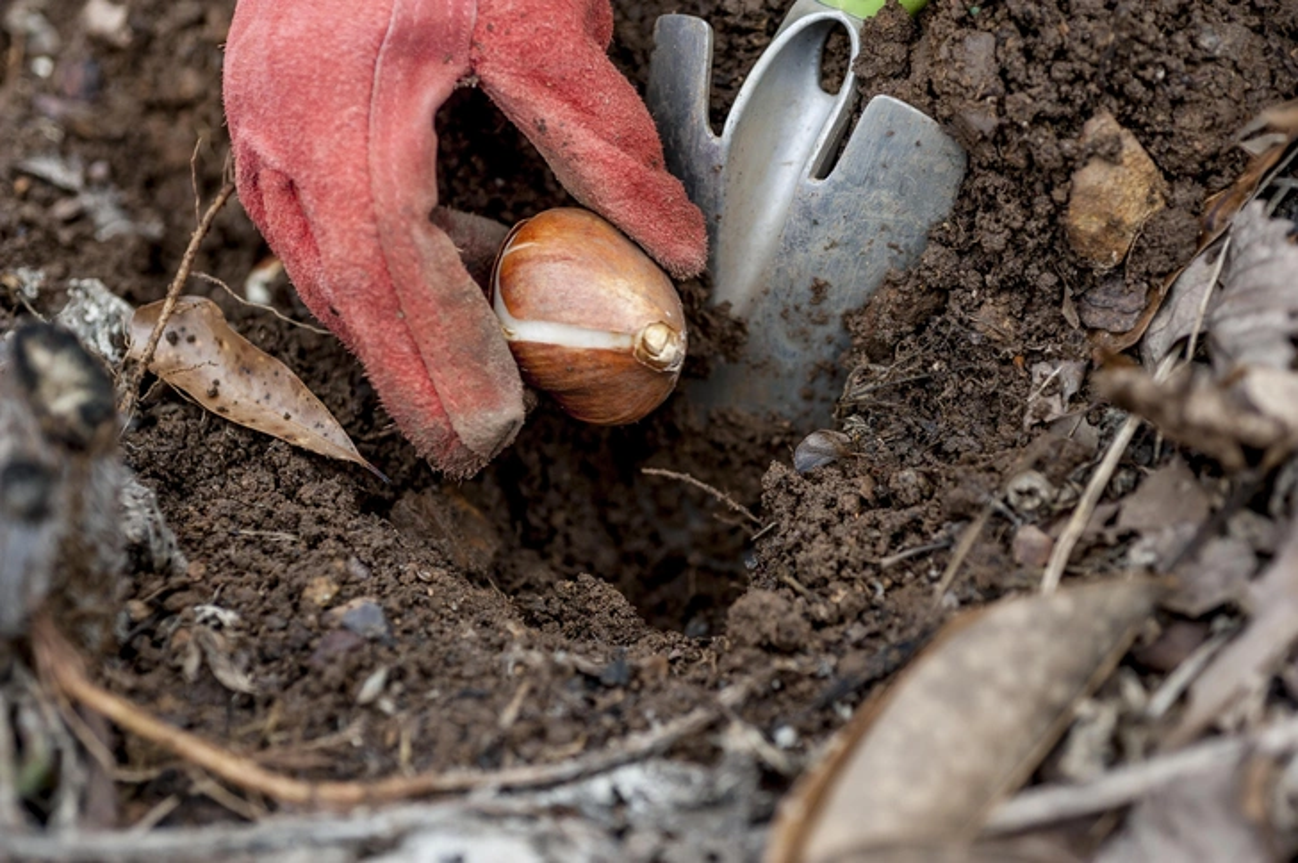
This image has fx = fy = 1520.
Q: Quick check: the bulb papery skin wider than 50 millimeters? Yes or no?
A: no
Q: length the curled dried leaf seen at [238, 378] please
A: Roughly 68 millimeters at its longest.
Q: depth of the trowel blade
A: I'd estimate 357 millimeters.
